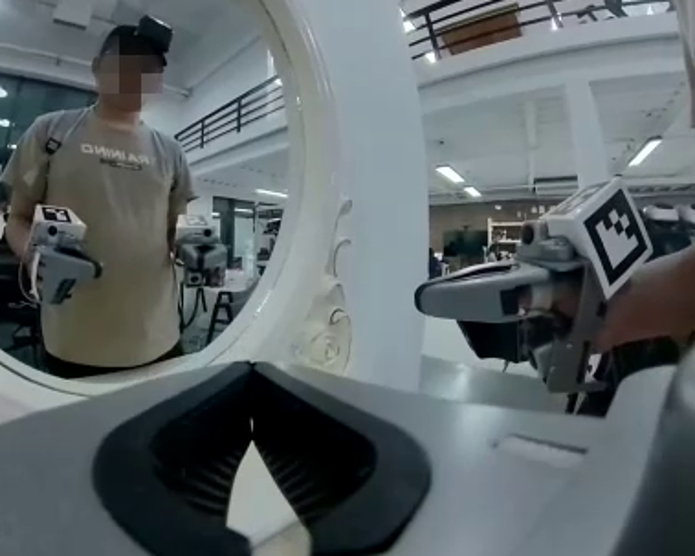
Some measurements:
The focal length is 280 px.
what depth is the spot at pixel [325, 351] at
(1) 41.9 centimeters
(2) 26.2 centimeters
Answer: 1
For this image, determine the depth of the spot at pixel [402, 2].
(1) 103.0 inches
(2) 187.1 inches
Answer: 1
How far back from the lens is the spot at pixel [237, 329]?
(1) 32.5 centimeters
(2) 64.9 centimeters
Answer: 1
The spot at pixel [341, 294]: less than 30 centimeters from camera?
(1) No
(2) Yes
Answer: 1
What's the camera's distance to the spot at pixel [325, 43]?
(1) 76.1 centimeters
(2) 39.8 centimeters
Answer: 2
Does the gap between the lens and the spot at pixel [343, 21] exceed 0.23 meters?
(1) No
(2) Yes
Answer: 2
